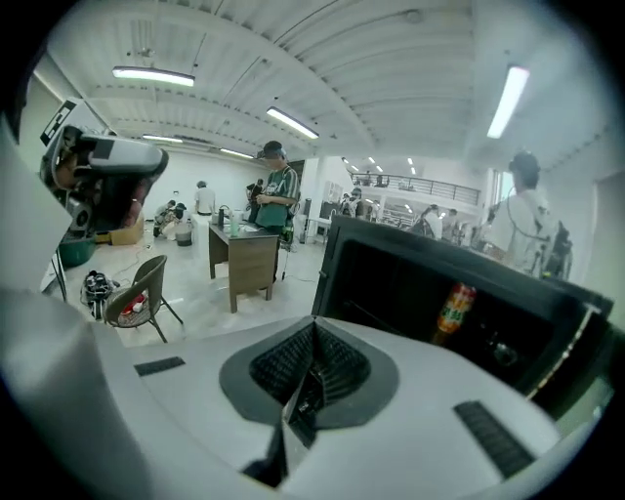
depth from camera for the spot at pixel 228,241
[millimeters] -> 1054 mm, roughly.
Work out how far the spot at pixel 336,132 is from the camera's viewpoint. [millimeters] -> That's 2703 mm.
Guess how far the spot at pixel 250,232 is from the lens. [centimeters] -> Roughly 128.3 cm from the viewpoint.
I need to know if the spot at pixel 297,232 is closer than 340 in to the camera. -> yes
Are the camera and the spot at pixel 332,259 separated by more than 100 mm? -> yes
